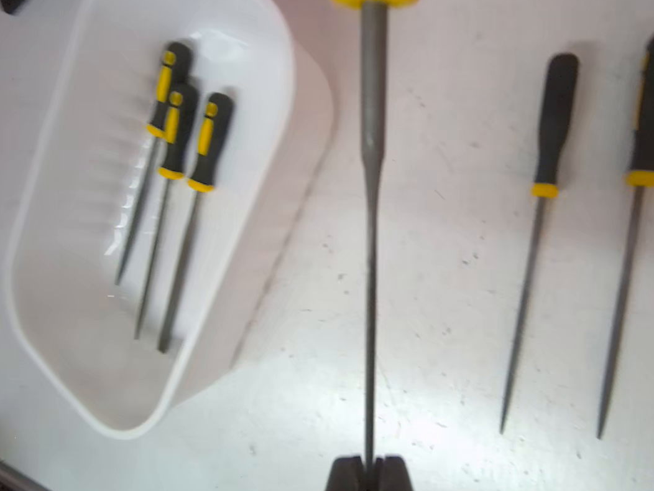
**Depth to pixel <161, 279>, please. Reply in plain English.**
Approximately 0.332 m.

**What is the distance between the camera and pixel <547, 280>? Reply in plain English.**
0.200 m or so.

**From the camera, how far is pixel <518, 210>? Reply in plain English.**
Around 0.207 m.

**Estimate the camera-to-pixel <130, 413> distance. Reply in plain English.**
The depth is 0.271 m.

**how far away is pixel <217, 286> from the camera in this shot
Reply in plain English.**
0.218 m or so.

